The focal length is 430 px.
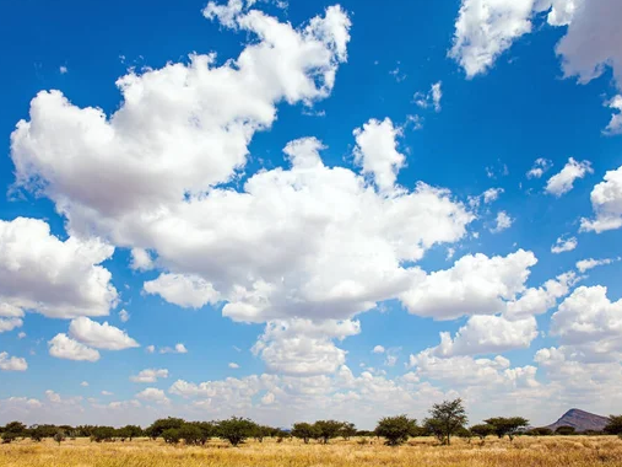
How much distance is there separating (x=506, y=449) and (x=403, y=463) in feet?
66.2

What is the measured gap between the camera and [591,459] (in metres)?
28.9

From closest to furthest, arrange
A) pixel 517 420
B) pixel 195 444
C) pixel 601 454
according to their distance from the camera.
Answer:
pixel 601 454, pixel 195 444, pixel 517 420

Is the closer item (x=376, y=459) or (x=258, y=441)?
(x=376, y=459)

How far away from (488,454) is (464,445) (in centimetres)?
2342

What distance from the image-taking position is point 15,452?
38.7 m

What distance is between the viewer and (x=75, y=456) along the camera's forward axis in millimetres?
33264

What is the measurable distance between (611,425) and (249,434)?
2301 inches

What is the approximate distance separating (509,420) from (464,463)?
5756 centimetres

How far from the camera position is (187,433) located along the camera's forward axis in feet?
215

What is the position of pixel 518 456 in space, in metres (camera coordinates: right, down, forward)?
(15.95, 17.19, 32.35)

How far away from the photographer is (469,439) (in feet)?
237

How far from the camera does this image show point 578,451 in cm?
3511

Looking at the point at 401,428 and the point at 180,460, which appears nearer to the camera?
the point at 180,460

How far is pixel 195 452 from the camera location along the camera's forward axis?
4177 centimetres

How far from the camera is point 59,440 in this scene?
259 ft

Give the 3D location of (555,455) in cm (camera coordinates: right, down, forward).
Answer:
(1864, 1697, 3204)

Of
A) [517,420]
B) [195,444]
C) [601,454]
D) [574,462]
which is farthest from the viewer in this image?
[517,420]

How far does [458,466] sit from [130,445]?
47.7m

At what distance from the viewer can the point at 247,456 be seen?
116 feet

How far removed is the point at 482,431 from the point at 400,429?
70.1 ft

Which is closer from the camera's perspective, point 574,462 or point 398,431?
point 574,462

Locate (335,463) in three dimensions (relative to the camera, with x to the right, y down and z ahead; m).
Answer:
(1.69, 15.71, 28.88)
